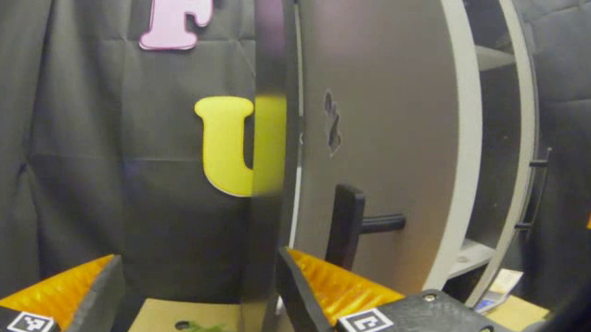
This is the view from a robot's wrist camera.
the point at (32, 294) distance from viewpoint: 73 mm
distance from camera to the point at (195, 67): 789 mm
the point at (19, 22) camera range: 459 mm
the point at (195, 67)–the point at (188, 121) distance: 190 mm
